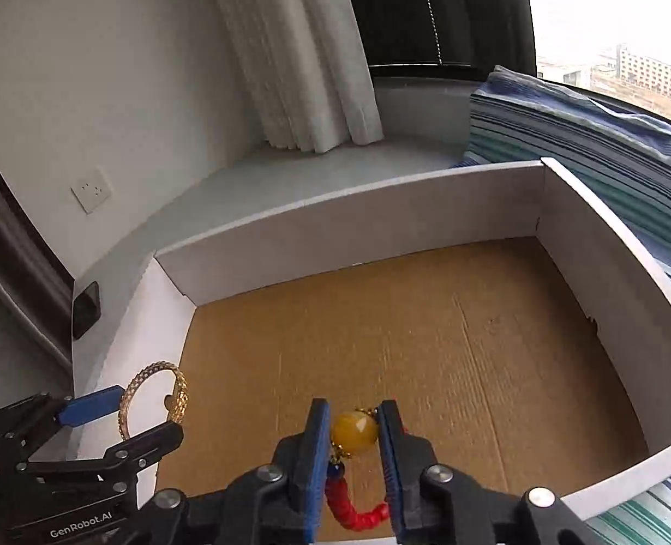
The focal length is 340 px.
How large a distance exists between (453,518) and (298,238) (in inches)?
12.50

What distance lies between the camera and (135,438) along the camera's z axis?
0.460 feet

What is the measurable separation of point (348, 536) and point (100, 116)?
880mm

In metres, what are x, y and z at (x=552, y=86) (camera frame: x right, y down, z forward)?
(0.334, -0.314, 0.391)

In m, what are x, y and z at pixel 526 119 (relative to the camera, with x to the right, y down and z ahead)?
(0.279, -0.243, 0.407)

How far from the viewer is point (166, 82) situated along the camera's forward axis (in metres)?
0.64

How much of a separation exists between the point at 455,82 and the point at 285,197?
0.40 metres

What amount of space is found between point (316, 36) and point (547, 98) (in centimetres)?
42.5

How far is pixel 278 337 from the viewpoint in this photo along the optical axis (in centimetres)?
33.1

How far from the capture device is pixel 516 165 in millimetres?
292

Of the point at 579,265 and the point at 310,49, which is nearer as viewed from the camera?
the point at 579,265

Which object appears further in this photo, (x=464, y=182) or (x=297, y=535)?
(x=464, y=182)

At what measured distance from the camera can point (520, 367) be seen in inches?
9.31

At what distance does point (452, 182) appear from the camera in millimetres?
307

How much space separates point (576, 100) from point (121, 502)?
63.9cm

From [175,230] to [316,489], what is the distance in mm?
664

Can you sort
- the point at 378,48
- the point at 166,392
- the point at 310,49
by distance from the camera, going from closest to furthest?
the point at 166,392
the point at 310,49
the point at 378,48

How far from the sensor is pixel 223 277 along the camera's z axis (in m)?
0.38

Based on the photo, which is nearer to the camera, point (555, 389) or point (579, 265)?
point (555, 389)

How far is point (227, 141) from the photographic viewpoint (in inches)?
32.16

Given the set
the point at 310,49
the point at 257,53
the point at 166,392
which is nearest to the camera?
the point at 166,392

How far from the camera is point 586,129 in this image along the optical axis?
336 mm

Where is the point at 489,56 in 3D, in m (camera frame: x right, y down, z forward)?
(0.278, -0.423, 0.488)
